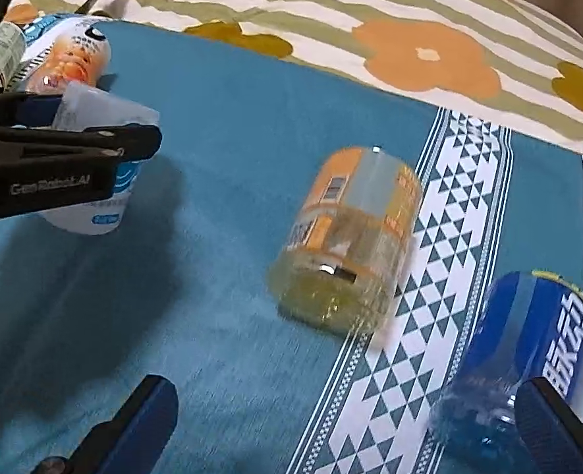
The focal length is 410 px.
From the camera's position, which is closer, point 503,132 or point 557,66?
point 503,132

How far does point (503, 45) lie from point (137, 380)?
2.988ft

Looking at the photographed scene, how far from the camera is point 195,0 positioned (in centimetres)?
79.2

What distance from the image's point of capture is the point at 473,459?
167 mm

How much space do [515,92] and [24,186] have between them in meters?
0.767

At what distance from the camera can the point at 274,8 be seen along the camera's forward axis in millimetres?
748

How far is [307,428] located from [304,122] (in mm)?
213

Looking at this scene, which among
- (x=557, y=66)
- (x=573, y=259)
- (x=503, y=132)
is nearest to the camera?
(x=573, y=259)

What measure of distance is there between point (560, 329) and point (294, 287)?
0.415ft

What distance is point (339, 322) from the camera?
7.81 inches

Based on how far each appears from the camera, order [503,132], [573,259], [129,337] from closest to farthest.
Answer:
[129,337] < [573,259] < [503,132]

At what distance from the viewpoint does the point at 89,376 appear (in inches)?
7.59

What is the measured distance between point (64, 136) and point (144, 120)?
0.208 ft

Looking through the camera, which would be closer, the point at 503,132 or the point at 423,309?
the point at 423,309

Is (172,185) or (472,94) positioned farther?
(472,94)

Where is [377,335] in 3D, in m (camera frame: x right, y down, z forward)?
(0.046, 0.053, 0.211)

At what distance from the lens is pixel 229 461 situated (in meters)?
0.174

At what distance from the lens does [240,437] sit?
0.181 metres

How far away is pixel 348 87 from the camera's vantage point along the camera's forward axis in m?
0.326

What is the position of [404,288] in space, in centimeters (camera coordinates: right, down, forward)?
(6.5, 3.0, 22.7)

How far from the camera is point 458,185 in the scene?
27.1cm

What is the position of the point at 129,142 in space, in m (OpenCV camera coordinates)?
(-0.081, -0.047, 0.185)

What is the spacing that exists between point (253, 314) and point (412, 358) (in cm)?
9.0
